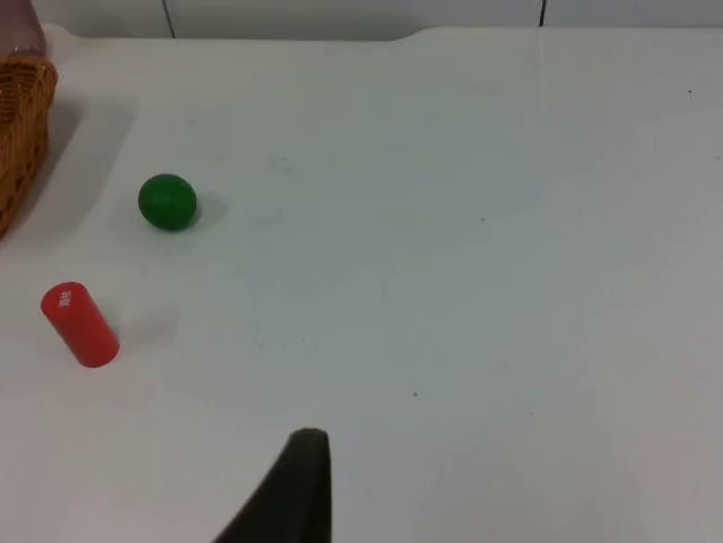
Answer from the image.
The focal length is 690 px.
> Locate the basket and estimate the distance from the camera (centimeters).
[23, 126], 56.0 centimeters
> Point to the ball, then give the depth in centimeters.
[167, 203], 53.7 centimeters
